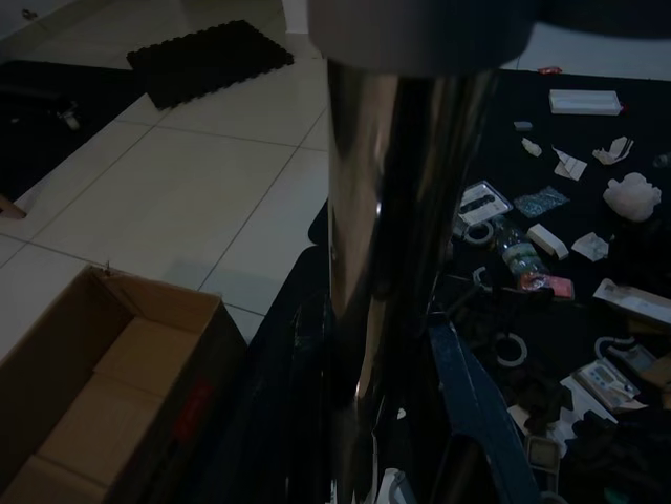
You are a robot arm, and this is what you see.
The camera sees the surface at [237, 265] at a depth of 96.0 cm.
As far as I can tell, the surface at [413, 69] is 5.8 cm from the camera.
Seen from the camera, the surface at [331, 336] lies at a depth of 7.6 cm.
The camera depth at the surface at [308, 347] is 7.3 cm.
